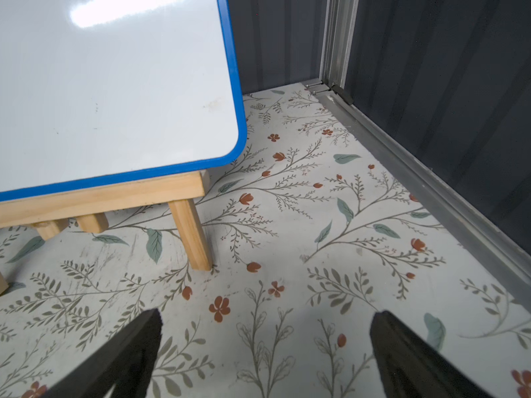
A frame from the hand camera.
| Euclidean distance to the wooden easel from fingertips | 14.4 centimeters. |
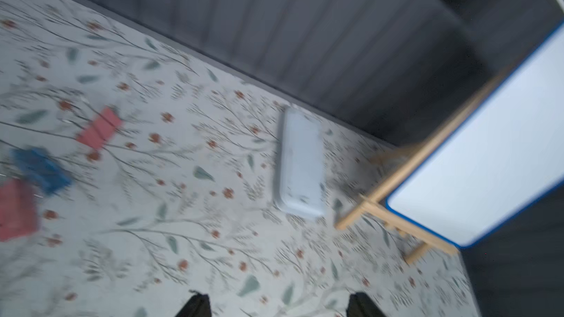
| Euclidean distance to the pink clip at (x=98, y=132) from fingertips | 30.9 centimeters. |
